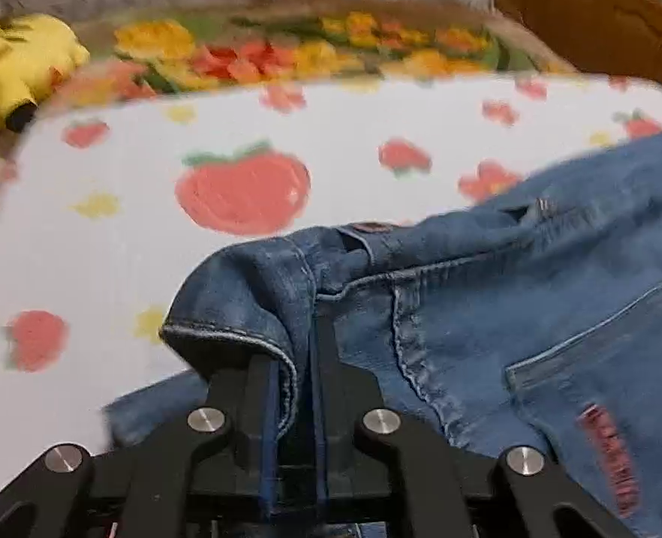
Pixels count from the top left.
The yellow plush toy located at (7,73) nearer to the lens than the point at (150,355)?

Nope.

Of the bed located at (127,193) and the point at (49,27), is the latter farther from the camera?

Yep.

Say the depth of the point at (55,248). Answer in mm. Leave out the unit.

228

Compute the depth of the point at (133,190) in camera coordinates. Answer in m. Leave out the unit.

0.263

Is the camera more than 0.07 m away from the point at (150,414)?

Yep.

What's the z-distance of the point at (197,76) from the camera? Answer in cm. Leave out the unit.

92.1

